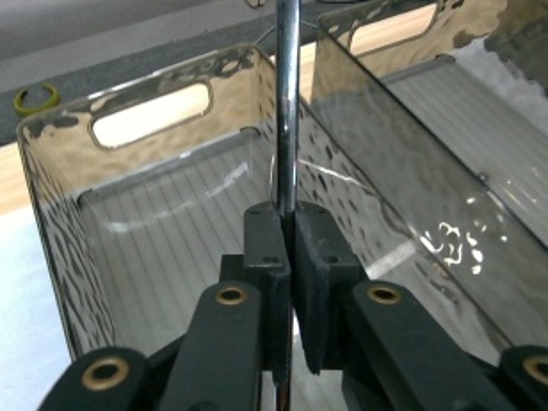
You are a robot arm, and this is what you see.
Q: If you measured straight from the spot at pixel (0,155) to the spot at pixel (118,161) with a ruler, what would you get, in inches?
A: 5.2
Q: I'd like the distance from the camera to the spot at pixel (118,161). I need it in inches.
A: 10.7
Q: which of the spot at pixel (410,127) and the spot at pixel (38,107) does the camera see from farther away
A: spot at pixel (38,107)
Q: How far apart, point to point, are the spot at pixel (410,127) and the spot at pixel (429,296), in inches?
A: 4.0
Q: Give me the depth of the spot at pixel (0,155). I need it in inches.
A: 12.5
